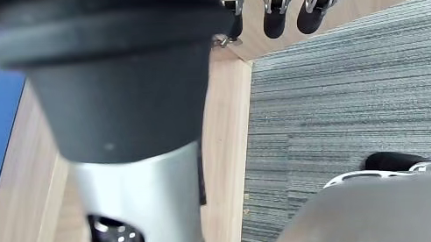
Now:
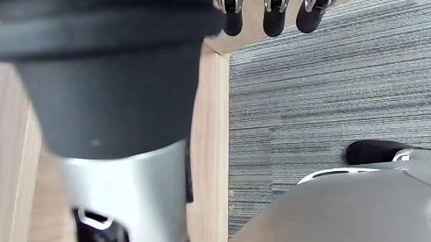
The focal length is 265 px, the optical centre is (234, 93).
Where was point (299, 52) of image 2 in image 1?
[321, 61]
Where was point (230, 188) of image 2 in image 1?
[246, 191]
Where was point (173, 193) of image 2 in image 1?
moved
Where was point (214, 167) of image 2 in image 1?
[231, 169]
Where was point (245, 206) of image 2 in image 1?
[260, 211]
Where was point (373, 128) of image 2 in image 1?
[395, 140]
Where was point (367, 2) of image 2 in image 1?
[393, 14]
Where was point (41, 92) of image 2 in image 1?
on the gripper
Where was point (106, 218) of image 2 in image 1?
moved
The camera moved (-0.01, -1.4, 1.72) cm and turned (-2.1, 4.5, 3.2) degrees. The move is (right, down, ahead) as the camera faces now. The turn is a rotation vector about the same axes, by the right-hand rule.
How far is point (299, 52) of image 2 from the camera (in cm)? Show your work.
Match in image 1: (321, 61)
Lens distortion: small
Corrected for the turn = (321, 61) rotated by (2.1, -4.5, -3.2) degrees = (297, 48)
Parallax in y = 48 - 52 = -4 px, too small to triangulate
Estimated depth: about 69.6 cm
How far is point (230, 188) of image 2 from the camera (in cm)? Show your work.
Match in image 1: (246, 191)
Lens distortion: small
Corrected for the turn = (246, 191) rotated by (2.1, -4.5, -3.2) degrees = (230, 180)
Parallax in y = 180 - 188 = -8 px, too small to triangulate
Estimated depth: about 68.9 cm
